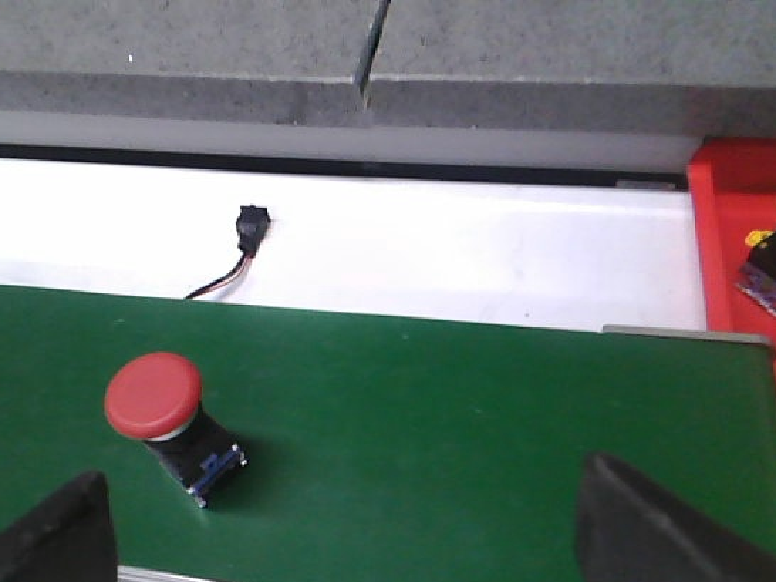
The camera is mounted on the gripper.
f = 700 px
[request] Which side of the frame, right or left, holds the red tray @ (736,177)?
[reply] Right
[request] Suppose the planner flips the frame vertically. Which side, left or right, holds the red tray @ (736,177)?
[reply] Right
